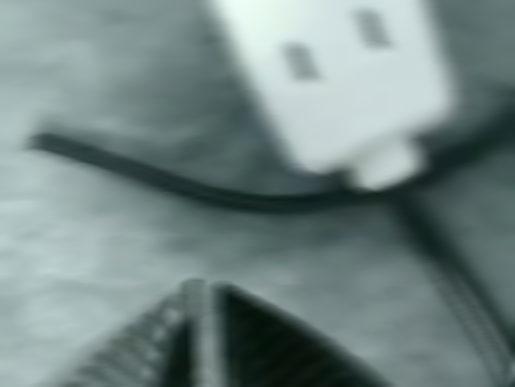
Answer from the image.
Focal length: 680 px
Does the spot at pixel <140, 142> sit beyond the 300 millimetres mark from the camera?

no

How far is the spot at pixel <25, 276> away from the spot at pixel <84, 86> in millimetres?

41

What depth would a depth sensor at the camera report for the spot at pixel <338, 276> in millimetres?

135

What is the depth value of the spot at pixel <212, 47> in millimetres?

129

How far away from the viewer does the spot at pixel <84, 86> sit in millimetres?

133

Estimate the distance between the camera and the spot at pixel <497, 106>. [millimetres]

126

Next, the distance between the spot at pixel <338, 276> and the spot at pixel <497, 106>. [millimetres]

44

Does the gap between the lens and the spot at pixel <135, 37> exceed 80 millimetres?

yes

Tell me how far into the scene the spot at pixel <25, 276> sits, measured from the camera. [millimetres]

142

